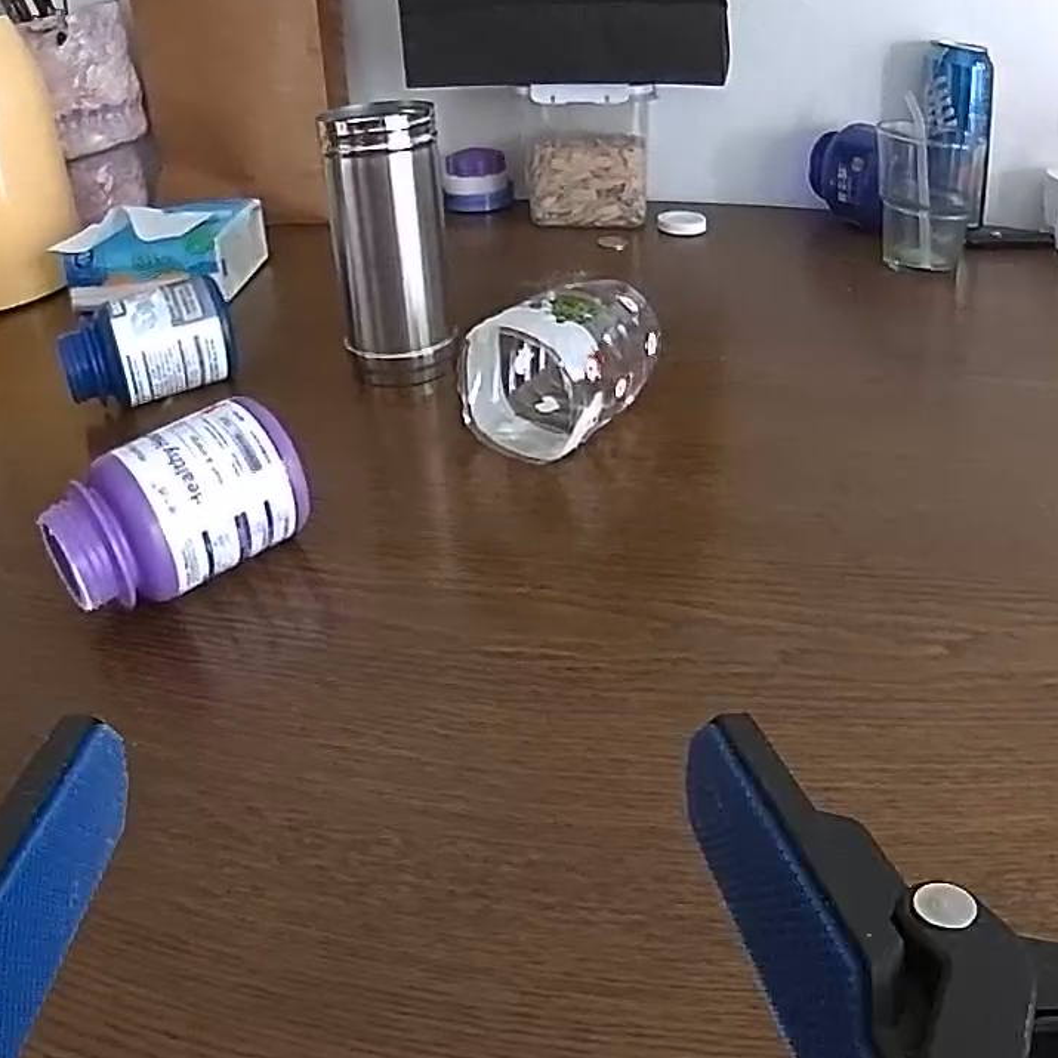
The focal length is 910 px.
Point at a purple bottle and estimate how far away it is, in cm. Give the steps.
Position in the image: (179, 500)
Opposite edges: (54, 569), (295, 448)
Size in the image = sqrt((295 - 54)**2 + (569 - 448)**2) = 270 px
Physical size ~ 10.5 cm
Depth = focal length * physical size / size in the image = 910 * 10.5 / 270 = 35.4 cm
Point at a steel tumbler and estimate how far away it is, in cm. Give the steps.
Position in the image: (386, 241)
Opposite edges: (375, 103), (398, 381)
Size in the image = sqrt((398 - 375)**2 + (381 - 103)**2) = 279 px
Physical size ~ 15.2 cm
Depth = focal length * physical size / size in the image = 910 * 15.2 / 279 = 49.6 cm
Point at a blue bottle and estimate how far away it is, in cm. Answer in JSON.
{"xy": [145, 338], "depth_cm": 48.0}
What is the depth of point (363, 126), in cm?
44.0
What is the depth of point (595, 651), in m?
0.314
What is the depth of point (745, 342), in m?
0.509
